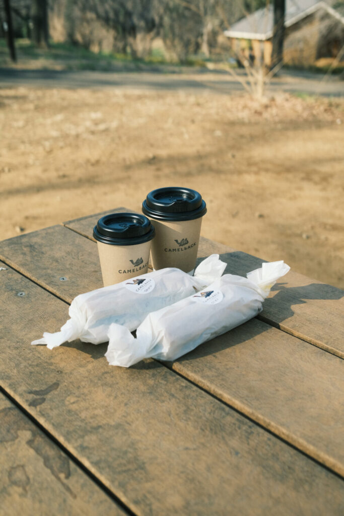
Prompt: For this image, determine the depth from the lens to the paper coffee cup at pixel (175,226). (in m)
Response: The depth is 1.026 metres.

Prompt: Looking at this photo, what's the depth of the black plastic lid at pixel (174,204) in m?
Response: The depth is 1.014 metres.

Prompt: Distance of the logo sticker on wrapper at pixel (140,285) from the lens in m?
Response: Depth: 0.964 metres.

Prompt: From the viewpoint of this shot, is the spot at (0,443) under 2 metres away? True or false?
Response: True.

